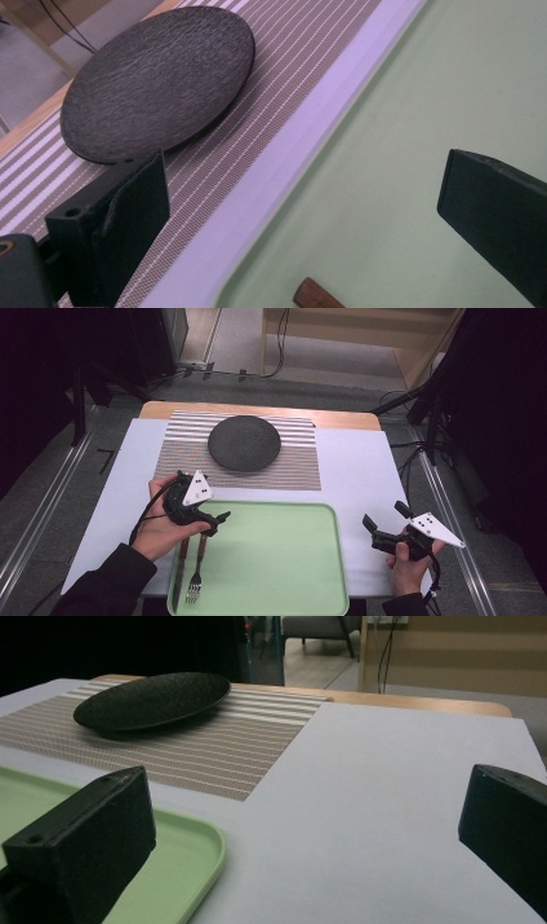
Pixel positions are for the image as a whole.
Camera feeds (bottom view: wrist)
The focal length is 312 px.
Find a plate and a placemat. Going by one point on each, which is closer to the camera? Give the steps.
Plate: at (153, 699), depth ≈ 46.2 cm
Placemat: at (196, 754), depth ≈ 33.8 cm
Depths: 33.8 < 46.2
Answer: placemat
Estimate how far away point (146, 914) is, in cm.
18.0
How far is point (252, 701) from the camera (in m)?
0.456
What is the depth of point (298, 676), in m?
2.836
